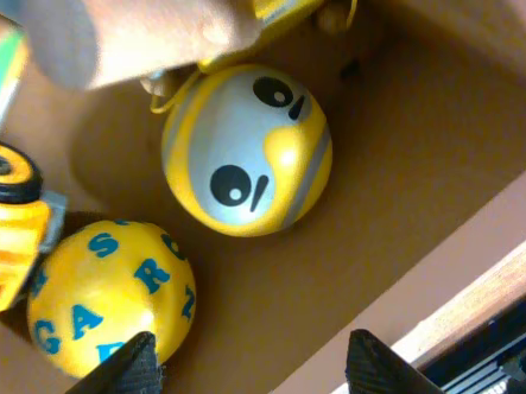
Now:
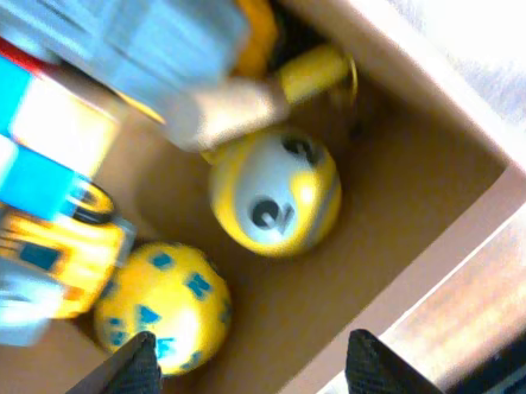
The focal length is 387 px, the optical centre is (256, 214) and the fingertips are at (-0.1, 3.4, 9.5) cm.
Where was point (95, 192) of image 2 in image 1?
[7, 156]
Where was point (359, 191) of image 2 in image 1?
[354, 152]
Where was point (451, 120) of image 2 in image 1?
[493, 46]
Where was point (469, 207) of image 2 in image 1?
[516, 177]
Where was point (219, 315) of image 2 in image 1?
[179, 308]
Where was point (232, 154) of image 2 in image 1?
[189, 101]
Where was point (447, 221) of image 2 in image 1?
[482, 197]
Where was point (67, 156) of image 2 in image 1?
out of view
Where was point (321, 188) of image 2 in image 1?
[305, 149]
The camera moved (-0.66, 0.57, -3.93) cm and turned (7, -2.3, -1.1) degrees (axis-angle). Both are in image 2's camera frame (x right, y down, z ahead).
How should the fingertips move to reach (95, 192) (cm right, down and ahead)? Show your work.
Same point in image 1: (7, 156)
Lens distortion: small
Corrected for the turn = (7, 156) rotated by (-7, 2.3, 1.1) degrees = (32, 200)
Disparity in x = 32 - 95 = -63 px
Pixels from centre = 32 - 256 = -224 px
Depth = (focal length · move right - pixels from centre · move ahead) / disparity = (387 · (-0.66) - (-224) · (-3.93)) / (-63) = (-255.42 - 880.32) / (-63) = -1135.74 / (-63) = 18.0 cm
Right of the camera = (x - centre x) · depth / focal length = (95 - 256) · 18.0 / 387 = -7.5 cm
Down from the camera = (y - centre y) · depth / focal length = (192 - 214) · 18.0 / 387 = -1.0 cm
Offset = (right, down, depth) - fingertips = (-7.5, -1.0, 18.0) - (-0.1, 3.4, 9.5) = (-7.4, -4.4, 8.5) cm
Between the fingers? no
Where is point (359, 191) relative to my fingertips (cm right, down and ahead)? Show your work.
Same point in image 1: (354, 152)
Lens distortion: small
Corrected for the turn = (354, 152) rotated by (-7, 2.3, 1.1) degrees = (370, 201)
Disparity in x = 370 - 359 = 11 px
Pixels from centre = 370 - 256 = 114 px
Depth = (focal length · move right - pixels from centre · move ahead) / disparity = (387 · (-0.66) - 114 · (-3.93)) / 11 = (-255.42 - (-448.02)) / 11 = 192.6 / 11 = 17.5 cm
Right of the camera = (x - centre x) · depth / focal length = (359 - 256) · 17.5 / 387 = 4.7 cm
Down from the camera = (y - centre y) · depth / focal length = (191 - 214) · 17.5 / 387 = -1.0 cm
Offset = (right, down, depth) - fingertips = (4.7, -1.0, 17.5) - (-0.1, 3.4, 9.5) = (4.8, -4.4, 8.0) cm
Between the fingers? no
